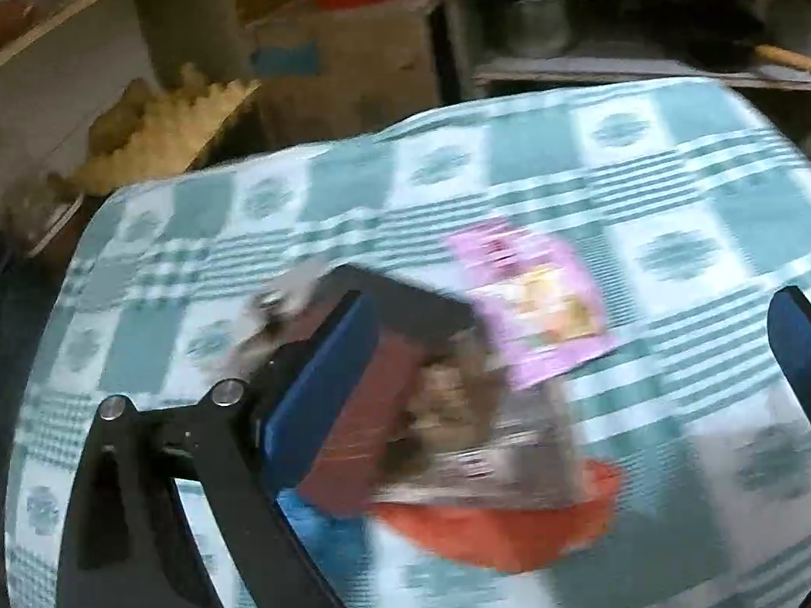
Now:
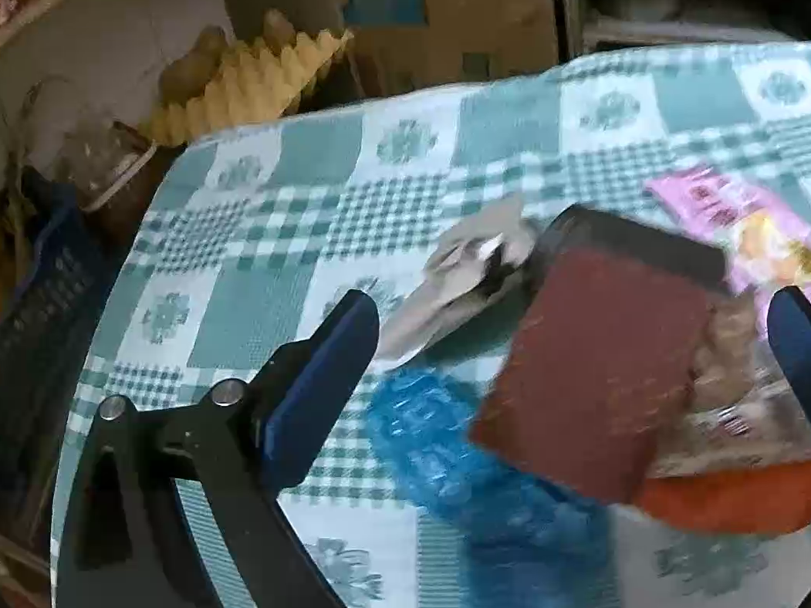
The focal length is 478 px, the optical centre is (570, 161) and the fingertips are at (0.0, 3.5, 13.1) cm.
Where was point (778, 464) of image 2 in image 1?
[513, 508]
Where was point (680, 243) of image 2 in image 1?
[426, 299]
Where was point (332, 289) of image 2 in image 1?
[196, 329]
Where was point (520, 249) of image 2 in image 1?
[299, 302]
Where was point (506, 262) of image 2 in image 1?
[280, 313]
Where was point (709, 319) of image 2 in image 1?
[418, 371]
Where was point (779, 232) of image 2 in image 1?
[558, 285]
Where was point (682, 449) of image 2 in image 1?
[409, 481]
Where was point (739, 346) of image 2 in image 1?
[457, 397]
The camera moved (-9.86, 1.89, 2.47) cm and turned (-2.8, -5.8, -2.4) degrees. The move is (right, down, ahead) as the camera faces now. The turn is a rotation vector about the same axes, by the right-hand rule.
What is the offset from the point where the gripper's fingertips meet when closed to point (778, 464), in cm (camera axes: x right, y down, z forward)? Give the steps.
Same point in image 1: (513, 508)
Lens distortion: too large to triangulate
Depth: about 15.0 cm
Right of the camera: about 8.4 cm
Down from the camera: about 12.2 cm
From the fingertips = (right, down, depth) - fingertips = (8.4, 12.2, 15.0) - (0.0, 3.5, 13.1) = (8.4, 8.7, 1.9) cm
Between the fingers? no
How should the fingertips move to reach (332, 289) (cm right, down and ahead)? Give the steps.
Same point in image 1: (196, 329)
Lens distortion: too large to triangulate
Depth: about 24.5 cm
Right of the camera: about -13.7 cm
Down from the camera: about 7.4 cm
From the fingertips = (right, down, depth) - fingertips = (-13.7, 7.4, 24.5) - (0.0, 3.5, 13.1) = (-13.7, 3.9, 11.4) cm
Between the fingers? no
